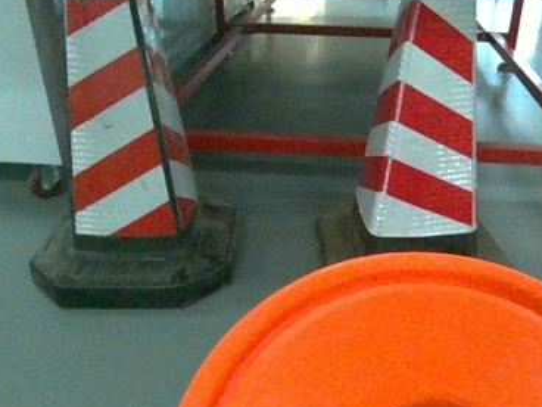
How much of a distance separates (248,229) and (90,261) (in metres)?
0.368

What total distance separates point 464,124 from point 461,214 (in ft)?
0.545

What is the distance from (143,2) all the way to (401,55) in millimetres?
426

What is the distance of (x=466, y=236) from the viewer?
3.560 ft

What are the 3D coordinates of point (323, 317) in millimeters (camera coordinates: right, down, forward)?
(6, 14, 73)

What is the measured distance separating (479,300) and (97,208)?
1.062 metres

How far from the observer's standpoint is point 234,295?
3.649 ft

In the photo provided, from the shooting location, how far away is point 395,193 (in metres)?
1.056

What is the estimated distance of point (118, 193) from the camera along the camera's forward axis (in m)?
1.072

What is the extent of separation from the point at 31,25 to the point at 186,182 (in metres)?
0.473

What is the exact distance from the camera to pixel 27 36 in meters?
1.293

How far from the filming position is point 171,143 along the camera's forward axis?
3.524 feet

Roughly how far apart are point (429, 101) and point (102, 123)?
548mm

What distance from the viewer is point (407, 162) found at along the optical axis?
3.405 feet

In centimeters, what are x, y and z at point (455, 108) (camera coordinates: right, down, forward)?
(31.6, -16.3, 100.9)

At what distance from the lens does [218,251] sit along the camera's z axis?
1.132 meters

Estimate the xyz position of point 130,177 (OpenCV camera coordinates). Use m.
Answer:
(-0.241, -0.042, 1.062)

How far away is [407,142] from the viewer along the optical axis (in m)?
1.026
